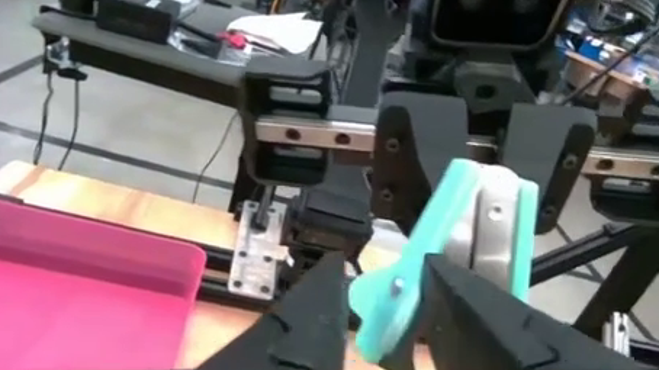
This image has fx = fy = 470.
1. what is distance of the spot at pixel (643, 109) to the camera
17.2 centimeters
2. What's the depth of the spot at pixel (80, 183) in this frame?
61.1 centimeters
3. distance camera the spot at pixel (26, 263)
46.6 centimeters
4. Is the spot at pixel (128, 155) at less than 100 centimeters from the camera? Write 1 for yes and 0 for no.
0
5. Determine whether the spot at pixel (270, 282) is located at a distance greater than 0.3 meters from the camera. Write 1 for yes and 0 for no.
1
